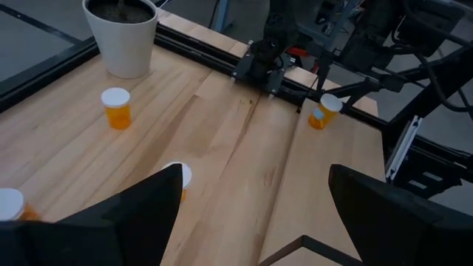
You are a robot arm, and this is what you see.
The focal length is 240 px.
Operator: Ignoring the half of the frame that the part of the white pot at (123, 39) is missing from, which half remains to look at, right or left?
Robot: Left.
Operator: Suppose the orange medicine bottle at (329, 107) gets nudged to the left in the picture; would it end up more centred?
Robot: Yes.
Operator: Once the image is turned upside down by a half-turn rotation, is the orange medicine bottle at (329, 107) on the left or right of the white cap at (115, 95)?
Robot: Left.
Operator: In normalised coordinates running from -1 at the left edge to +1 at the right edge, is the white pot at (123, 39)'s horizontal coordinate negative or positive?
Robot: Negative.
